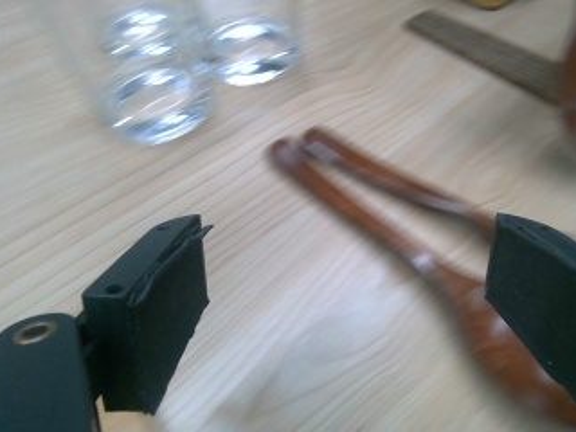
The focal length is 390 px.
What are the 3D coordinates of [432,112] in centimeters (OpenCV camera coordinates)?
(8.7, -6.2, 23.1)

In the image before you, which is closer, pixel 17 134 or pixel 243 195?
pixel 243 195

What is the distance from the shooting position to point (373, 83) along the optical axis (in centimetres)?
24.8

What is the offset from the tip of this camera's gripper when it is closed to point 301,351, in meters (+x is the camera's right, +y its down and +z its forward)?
(-0.010, 0.045, 0.037)

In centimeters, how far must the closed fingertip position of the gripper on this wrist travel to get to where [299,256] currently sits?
6.3

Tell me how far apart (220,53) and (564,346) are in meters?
0.245

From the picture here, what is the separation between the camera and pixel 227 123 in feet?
0.751

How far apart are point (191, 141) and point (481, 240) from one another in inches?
6.23

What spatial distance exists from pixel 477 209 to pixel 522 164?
0.195 ft

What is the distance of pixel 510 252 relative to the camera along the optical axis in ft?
0.252

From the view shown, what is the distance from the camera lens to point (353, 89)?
9.67 inches

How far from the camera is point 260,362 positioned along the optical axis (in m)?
0.148

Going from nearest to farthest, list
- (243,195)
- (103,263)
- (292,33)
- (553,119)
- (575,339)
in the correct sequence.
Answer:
(575,339), (103,263), (243,195), (553,119), (292,33)

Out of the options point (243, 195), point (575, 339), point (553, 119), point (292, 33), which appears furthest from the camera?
point (292, 33)

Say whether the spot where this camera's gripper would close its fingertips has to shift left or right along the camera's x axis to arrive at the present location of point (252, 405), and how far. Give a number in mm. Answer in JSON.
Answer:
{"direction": "left", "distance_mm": 27}

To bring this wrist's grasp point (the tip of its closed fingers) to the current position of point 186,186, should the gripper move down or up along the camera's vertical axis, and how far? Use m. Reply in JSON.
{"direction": "up", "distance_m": 0.023}

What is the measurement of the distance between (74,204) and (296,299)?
120mm

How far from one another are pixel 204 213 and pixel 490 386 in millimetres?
141

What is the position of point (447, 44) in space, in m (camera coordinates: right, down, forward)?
(0.111, -0.120, 0.267)

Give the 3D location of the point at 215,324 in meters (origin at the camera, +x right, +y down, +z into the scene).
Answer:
(-0.029, 0.044, 0.157)

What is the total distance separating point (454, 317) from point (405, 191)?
0.061 m

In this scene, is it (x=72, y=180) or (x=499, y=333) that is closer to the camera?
(x=499, y=333)

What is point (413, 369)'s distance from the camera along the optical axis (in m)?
0.144

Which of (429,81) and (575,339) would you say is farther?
(429,81)

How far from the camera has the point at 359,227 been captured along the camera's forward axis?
180mm

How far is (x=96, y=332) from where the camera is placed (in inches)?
2.47

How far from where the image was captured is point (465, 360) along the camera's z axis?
0.145 meters
